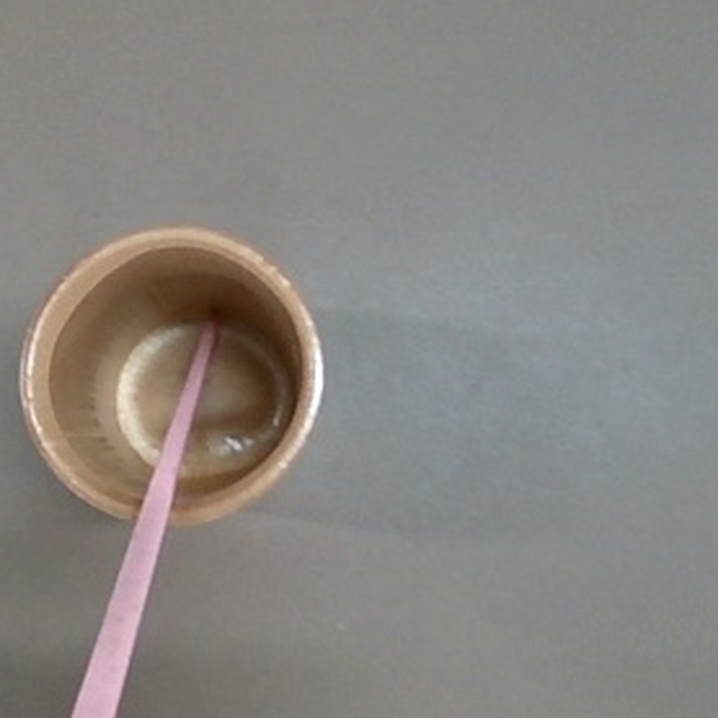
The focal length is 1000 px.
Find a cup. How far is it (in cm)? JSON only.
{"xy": [140, 349], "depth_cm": 38.3}
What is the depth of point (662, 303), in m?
0.389
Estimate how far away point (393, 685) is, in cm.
38.5
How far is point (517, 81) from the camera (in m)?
0.393
